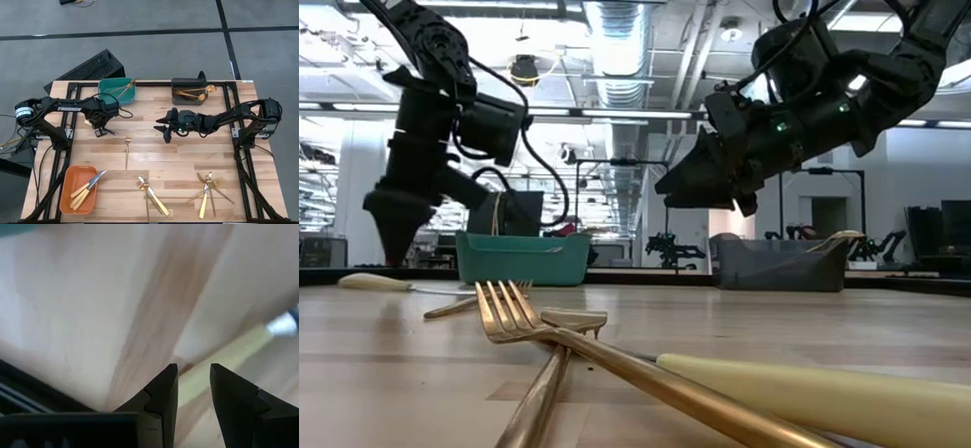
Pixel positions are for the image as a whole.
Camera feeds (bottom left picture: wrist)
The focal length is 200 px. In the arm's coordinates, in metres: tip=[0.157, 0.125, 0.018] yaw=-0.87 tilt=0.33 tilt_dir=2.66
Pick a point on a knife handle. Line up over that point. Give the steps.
Knife handle: pixel (224, 359)
Where the gripper would land: (203, 348)
Gap right in the picture ~ 0.014 m
Gap up in the picture ~ -0.005 m
Picture right, in the arm's axes = (cos(yaw), sin(yaw)) = (cos(-0.87), sin(-0.87)) = (0.645, -0.764)
Picture up, in the arm's axes = (-sin(yaw), cos(yaw)) = (0.764, 0.645)
Move = gap right * picture right + gap up * picture up = 0.014 * (0.645, -0.764) + (-0.005) * (0.764, 0.645) = (0.005, -0.014) m
Goal = tip + move = (0.157, 0.125) + (0.005, -0.014) = (0.162, 0.111) m
Length of the move = sqrt(0.005**2 + (-0.014)**2) = 0.015 m
Lined up to begin with (within 0.02 m)? 0.015 < 0.02, so yes
